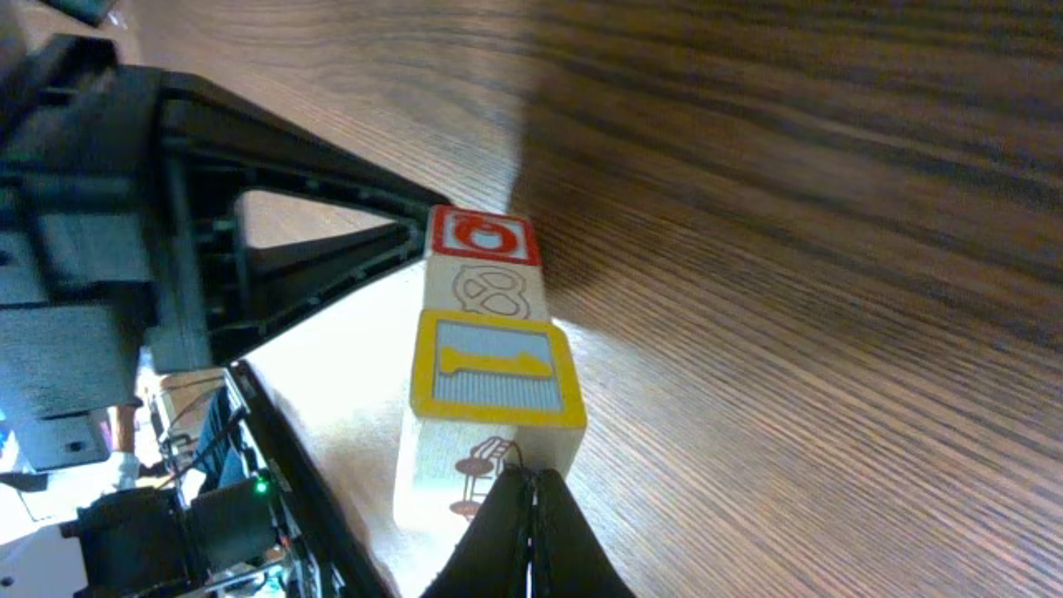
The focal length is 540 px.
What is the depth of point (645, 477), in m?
0.151
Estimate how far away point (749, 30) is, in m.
0.104
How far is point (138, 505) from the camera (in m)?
0.381
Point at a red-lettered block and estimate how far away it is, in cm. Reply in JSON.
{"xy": [470, 233], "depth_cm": 14.5}
